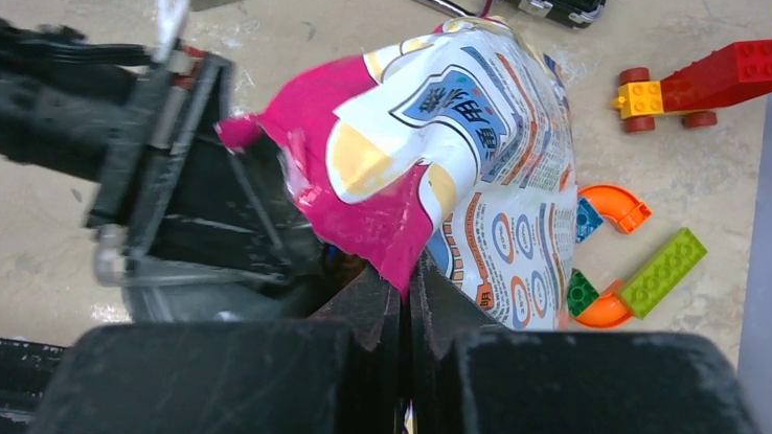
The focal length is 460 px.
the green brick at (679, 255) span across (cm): 4
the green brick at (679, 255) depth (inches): 17
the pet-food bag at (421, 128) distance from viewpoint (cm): 13
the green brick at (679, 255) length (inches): 4
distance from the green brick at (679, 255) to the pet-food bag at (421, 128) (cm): 41
